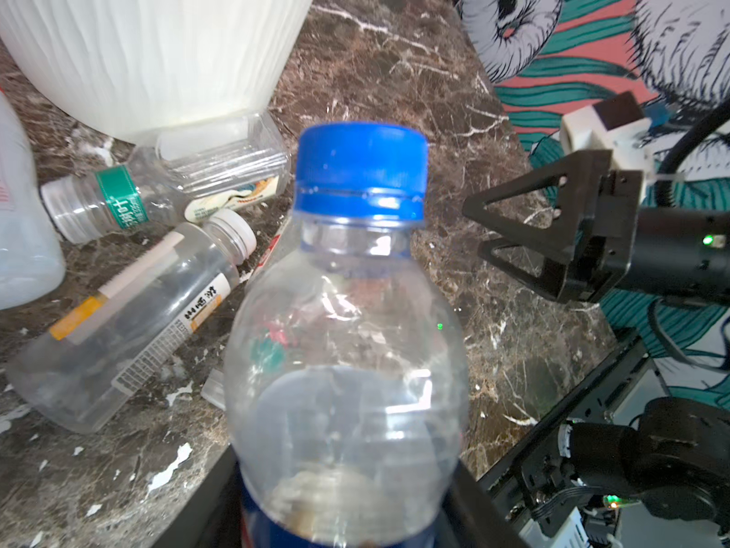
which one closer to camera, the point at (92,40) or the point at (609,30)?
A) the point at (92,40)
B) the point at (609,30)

A) the point at (92,40)

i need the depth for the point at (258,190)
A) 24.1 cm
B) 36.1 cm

A) 24.1 cm

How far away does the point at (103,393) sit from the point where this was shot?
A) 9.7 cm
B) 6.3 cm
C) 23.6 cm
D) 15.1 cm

D) 15.1 cm

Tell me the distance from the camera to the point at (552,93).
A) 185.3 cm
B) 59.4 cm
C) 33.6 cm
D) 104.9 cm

B) 59.4 cm

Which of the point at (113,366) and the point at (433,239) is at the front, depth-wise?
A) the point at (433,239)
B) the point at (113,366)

B) the point at (113,366)

